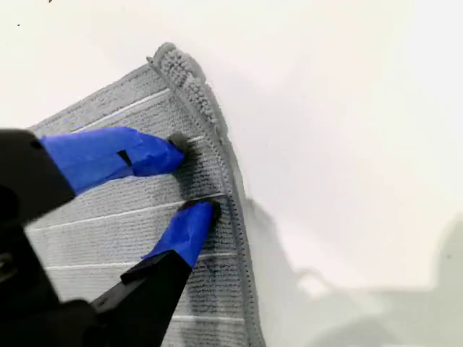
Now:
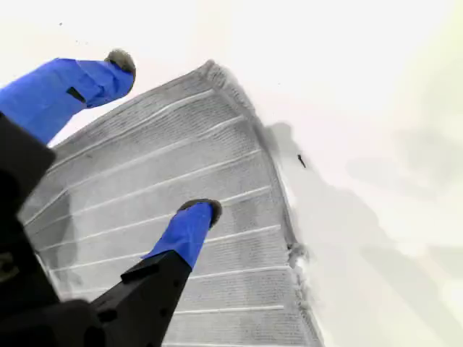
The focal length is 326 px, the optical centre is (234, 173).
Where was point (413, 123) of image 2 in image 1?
out of view
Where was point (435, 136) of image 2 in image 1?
out of view
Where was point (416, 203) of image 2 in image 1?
out of view
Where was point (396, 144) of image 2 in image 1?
out of view
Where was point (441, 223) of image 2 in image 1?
out of view
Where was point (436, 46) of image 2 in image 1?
out of view
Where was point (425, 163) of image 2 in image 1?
out of view
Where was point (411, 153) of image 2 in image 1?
out of view
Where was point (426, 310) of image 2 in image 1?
out of view
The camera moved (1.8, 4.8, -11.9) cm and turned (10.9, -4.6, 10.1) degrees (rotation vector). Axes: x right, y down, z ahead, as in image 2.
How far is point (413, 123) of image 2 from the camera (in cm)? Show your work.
In image 1: out of view, so can't triangulate
Estimated depth ≈ 14.9 cm
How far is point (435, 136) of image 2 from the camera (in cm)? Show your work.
In image 1: out of view, so can't triangulate
Estimated depth ≈ 14.4 cm
